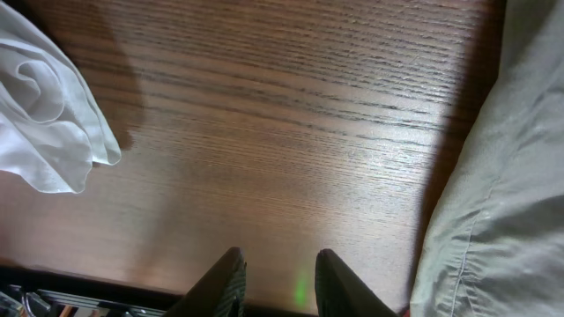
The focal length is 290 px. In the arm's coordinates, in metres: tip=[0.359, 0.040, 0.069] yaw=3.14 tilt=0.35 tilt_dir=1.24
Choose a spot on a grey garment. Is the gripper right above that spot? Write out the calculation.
Grey garment: pixel (490, 273)
Spot straight below the gripper: (297, 122)
Gap right in the picture ~ 0.142 m
Gap up in the picture ~ -0.107 m
Picture right, in the arm's axes = (cos(yaw), sin(yaw)) = (cos(3.14), sin(3.14)) = (-1.000, 0.002)
Picture up, in the arm's axes = (-sin(yaw), cos(yaw)) = (-0.002, -1.000)
Move = gap right * picture right + gap up * picture up = 0.142 * (-1.000, 0.002) + (-0.107) * (-0.002, -1.000) = (-0.142, 0.107) m
New position = tip + move = (0.359, 0.040) + (-0.142, 0.107) = (0.217, 0.147) m
Distance to move = sqrt((-0.142)**2 + 0.107**2) = 0.178 m
Lined up (within 0.02 m)? 0.178 >= 0.02, so no
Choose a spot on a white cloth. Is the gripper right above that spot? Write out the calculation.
White cloth: pixel (57, 137)
Spot straight below the gripper: (297, 122)
Gap right in the picture ~ -0.128 m
Gap up in the picture ~ -0.007 m
Picture right, in the arm's axes = (cos(yaw), sin(yaw)) = (cos(3.14), sin(3.14)) = (-1.000, 0.002)
Picture up, in the arm's axes = (-sin(yaw), cos(yaw)) = (-0.002, -1.000)
Move = gap right * picture right + gap up * picture up = -0.128 * (-1.000, 0.002) + (-0.007) * (-0.002, -1.000) = (0.128, 0.007) m
New position = tip + move = (0.359, 0.040) + (0.128, 0.007) = (0.487, 0.047) m
Distance to move = sqrt(0.128**2 + 0.007**2) = 0.128 m
Lined up (within 0.02 m)? 0.128 >= 0.02, so no
